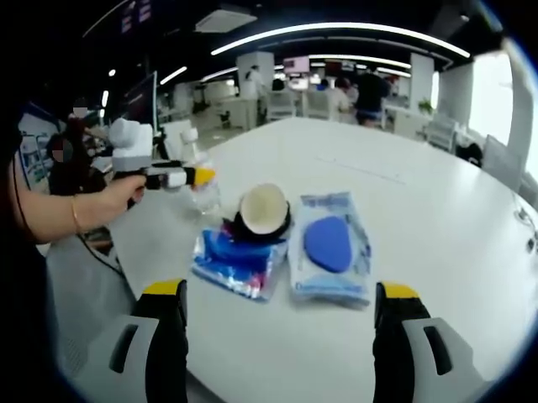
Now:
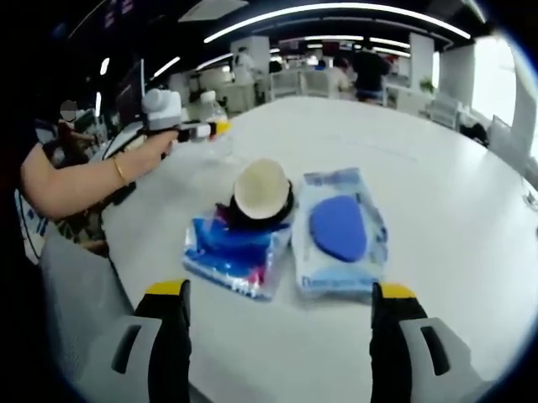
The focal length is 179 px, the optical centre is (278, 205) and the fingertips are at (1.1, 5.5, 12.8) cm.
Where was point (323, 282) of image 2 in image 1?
[312, 287]
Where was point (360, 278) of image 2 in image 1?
[345, 286]
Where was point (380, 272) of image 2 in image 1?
[362, 282]
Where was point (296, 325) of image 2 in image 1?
[289, 323]
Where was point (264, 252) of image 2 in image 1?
[264, 261]
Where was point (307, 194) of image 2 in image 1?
[302, 214]
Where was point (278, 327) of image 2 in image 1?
[274, 324]
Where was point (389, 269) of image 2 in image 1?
[371, 280]
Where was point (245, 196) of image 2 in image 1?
[249, 214]
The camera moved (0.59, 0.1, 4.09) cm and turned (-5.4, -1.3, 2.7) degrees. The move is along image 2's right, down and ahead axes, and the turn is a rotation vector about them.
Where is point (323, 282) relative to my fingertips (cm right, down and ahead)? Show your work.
Match in image 1: (312, 287)
Lens distortion: too large to triangulate
Depth ≈ 16.4 cm
Right of the camera ≈ 4.5 cm
Down from the camera ≈ 7.8 cm
Offset = (right, down, depth) − fingertips = (4.5, 7.8, 16.4) − (1.1, 5.5, 12.8) = (3.4, 2.3, 3.6) cm
Would closing now pinch that exact spot? no
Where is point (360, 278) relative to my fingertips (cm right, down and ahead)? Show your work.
Match in image 1: (345, 286)
Lens distortion: too large to triangulate
Depth ≈ 16.5 cm
Right of the camera ≈ 8.8 cm
Down from the camera ≈ 7.8 cm
Offset = (right, down, depth) − fingertips = (8.8, 7.8, 16.5) − (1.1, 5.5, 12.8) = (7.7, 2.3, 3.7) cm
Would closing now pinch that exact spot? no
